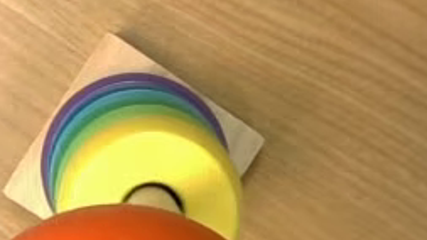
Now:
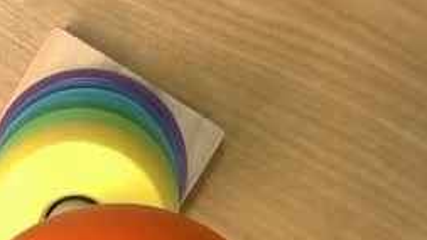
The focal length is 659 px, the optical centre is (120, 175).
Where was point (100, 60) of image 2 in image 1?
[149, 65]
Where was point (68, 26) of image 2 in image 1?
[118, 32]
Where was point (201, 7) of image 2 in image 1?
[245, 20]
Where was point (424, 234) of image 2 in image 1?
out of view
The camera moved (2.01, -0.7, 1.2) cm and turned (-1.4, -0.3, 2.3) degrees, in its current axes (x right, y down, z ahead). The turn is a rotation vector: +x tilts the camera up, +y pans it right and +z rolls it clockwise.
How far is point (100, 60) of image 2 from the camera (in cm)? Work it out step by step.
Same point in image 1: (149, 65)
Lens distortion: small
Corrected for the turn = (149, 65) rotated by (1.4, 0.3, -2.3) degrees = (148, 47)
Shift in x = 148 - 100 = 48 px
Pixels from centre = 148 - 120 = 28 px
Depth = (focal length * move right - pixels from centre * move ahead) / shift = (659 * 2.01 - 28 * 1.2) / 48 = (1324.59 - 33.6) / 48 = 1290.99 / 48 = 26.9 cm
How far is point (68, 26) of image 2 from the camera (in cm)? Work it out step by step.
Same point in image 1: (118, 32)
Lens distortion: small
Corrected for the turn = (118, 32) rotated by (1.4, 0.3, -2.3) degrees = (115, 15)
Shift in x = 115 - 68 = 47 px
Pixels from centre = 115 - 120 = -5 px
Depth = (focal length * move right - pixels from centre * move ahead) / shift = (659 * 2.01 - (-5) * 1.2) / 47 = (1324.59 - (-6)) / 47 = 1330.59 / 47 = 28.3 cm
